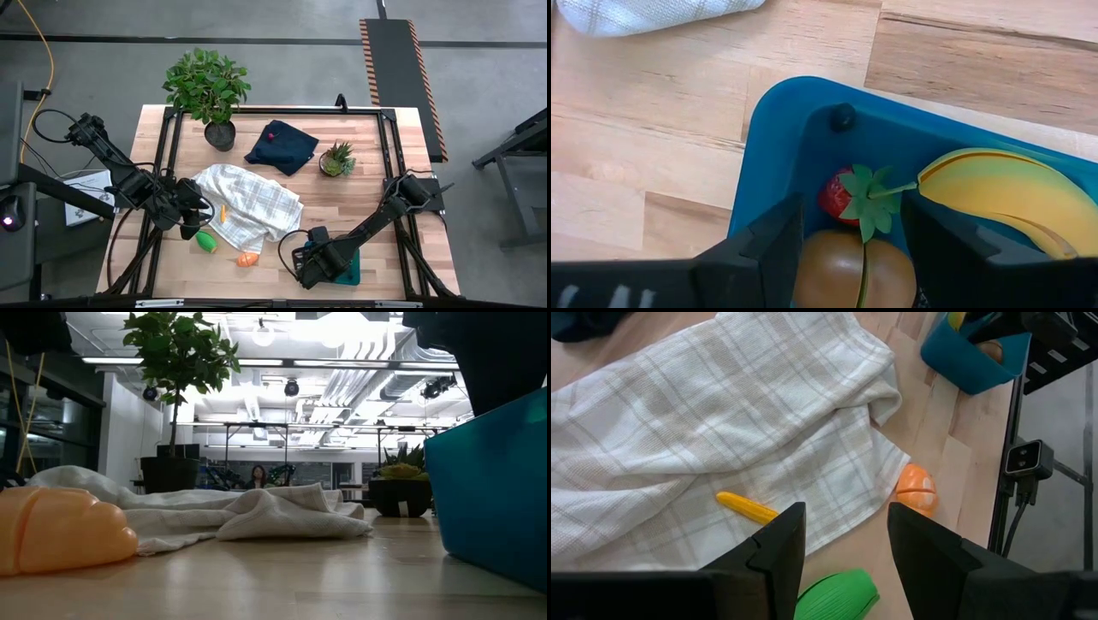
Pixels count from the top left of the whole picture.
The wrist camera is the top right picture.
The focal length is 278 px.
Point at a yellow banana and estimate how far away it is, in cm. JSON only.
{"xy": [995, 196], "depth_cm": 12.5}
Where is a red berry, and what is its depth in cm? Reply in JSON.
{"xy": [840, 196], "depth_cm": 13.7}
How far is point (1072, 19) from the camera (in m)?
0.14
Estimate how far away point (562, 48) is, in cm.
15.7
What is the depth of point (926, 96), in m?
0.15
